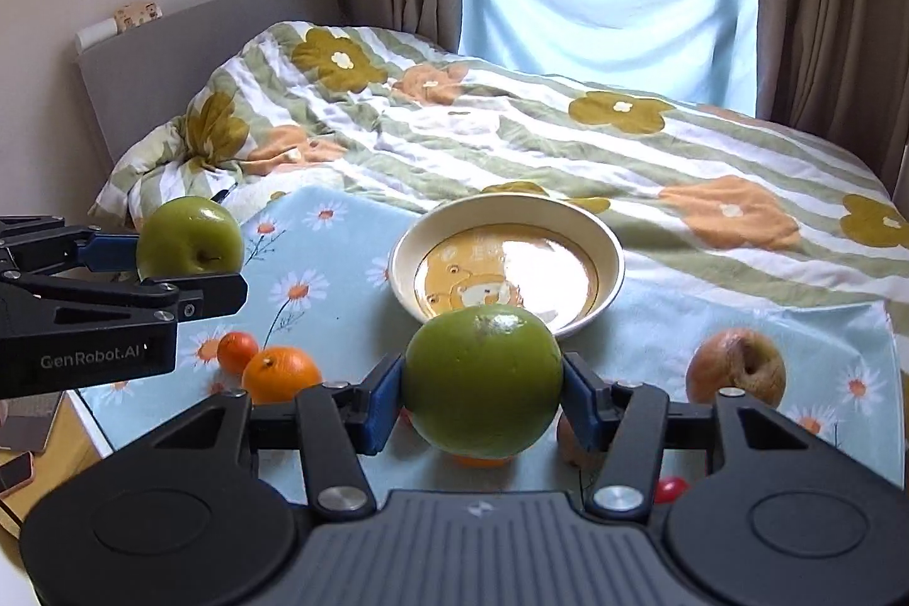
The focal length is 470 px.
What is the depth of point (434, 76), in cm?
139.5
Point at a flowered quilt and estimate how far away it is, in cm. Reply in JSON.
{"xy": [723, 206], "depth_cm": 80.5}
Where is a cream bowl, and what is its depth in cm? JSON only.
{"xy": [569, 235], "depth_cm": 44.7}
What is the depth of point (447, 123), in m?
1.14
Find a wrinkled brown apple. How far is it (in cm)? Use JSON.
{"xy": [737, 357], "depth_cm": 26.3}
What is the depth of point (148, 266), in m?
0.16
